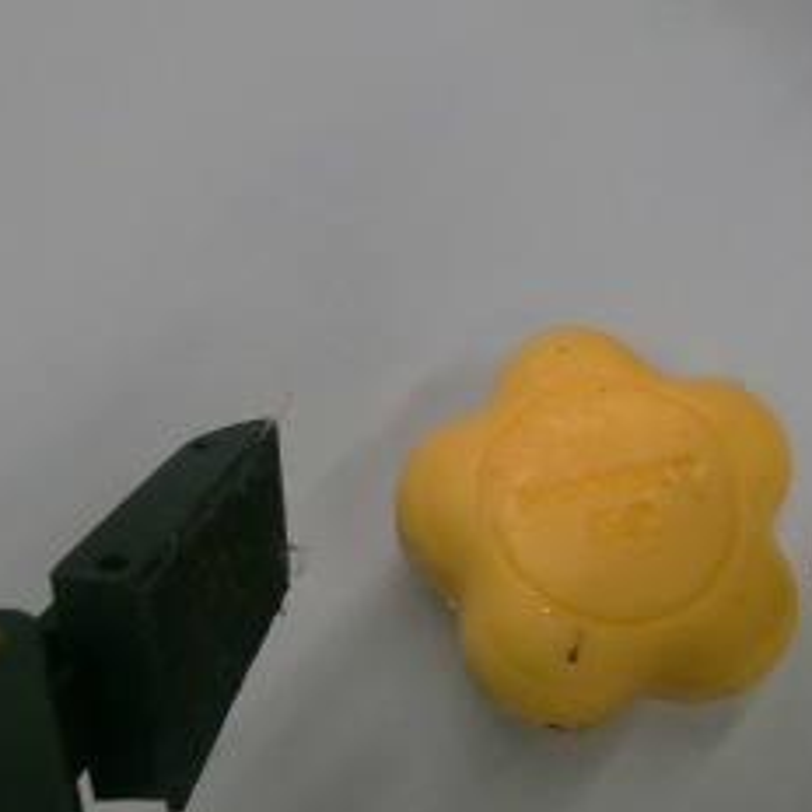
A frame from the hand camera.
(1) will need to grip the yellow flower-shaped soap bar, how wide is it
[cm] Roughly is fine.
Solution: 6 cm
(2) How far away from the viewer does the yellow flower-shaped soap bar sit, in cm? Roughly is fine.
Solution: 11 cm
